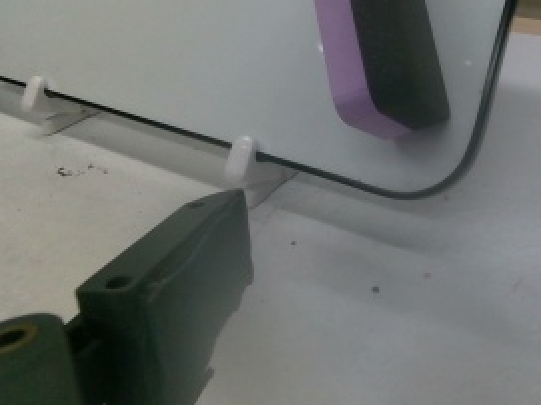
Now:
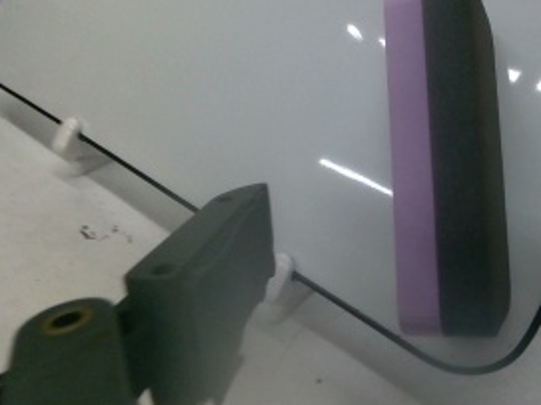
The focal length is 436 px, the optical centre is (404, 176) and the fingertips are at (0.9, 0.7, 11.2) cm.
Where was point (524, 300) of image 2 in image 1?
[461, 104]
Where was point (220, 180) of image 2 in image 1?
[182, 97]
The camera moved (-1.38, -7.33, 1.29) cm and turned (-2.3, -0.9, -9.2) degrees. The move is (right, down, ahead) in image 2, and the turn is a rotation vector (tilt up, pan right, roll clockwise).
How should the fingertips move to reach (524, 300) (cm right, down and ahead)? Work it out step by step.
Match in image 1: (461, 104)
Lens distortion: small
With the camera's turn undone = (461, 104) rotated by (2.3, 0.9, 9.2) degrees = (481, 96)
Parallax in y = 96 - 300 = -204 px
Pixels from centre = 96 - 176 = -80 px
Depth = (focal length × move down - pixels from centre × move ahead) / parallax = (436 × (-7.33) - (-80) × 1.29) / (-204) = (-3195.88 - (-103.2)) / (-204) = -3092.68 / (-204) = 15.2 cm
Right of the camera = (x - centre x) × depth / focal length = (524 - 404) × 15.2 / 436 = 4.2 cm
Down from the camera = (y - centre y) × depth / focal length = (300 - 176) × 15.2 / 436 = 4.3 cm
Offset = (right, down, depth) - fingertips = (4.2, 4.3, 15.2) - (0.9, 0.7, 11.2) = (3.3, 3.6, 4.0) cm
Between the fingers? no
